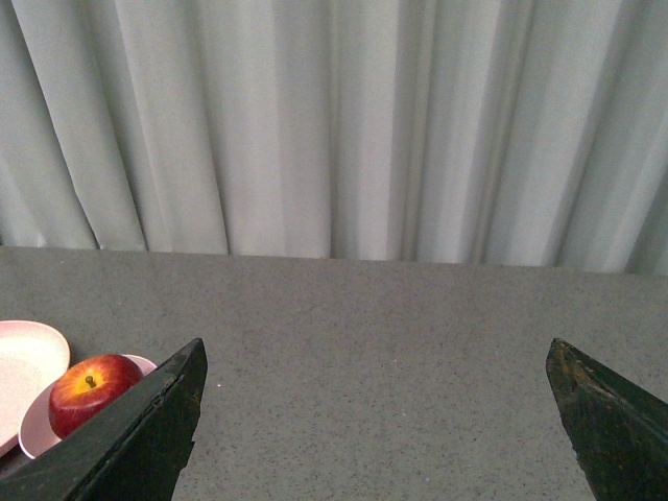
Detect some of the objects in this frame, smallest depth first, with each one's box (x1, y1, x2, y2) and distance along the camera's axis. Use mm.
red apple: [48, 354, 143, 438]; 354 mm
pink plate: [19, 355, 156, 459]; 370 mm
pink plate: [0, 320, 70, 456]; 503 mm
white curtain: [0, 0, 668, 273]; 633 mm

